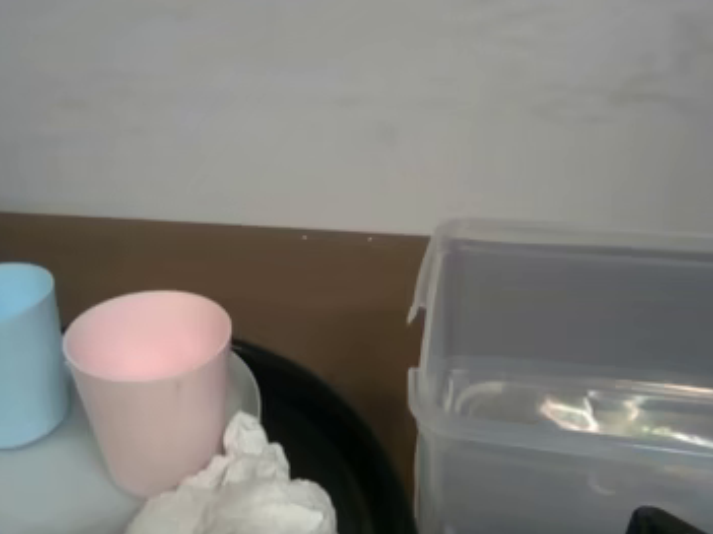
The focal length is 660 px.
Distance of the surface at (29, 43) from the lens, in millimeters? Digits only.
603
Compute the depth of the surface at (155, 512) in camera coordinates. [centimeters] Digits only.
26.2
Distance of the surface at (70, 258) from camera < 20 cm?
No.
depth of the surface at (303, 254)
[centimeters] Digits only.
59.2
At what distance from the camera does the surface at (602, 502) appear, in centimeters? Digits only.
23.2
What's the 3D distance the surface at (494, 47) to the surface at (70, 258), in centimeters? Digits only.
41.2
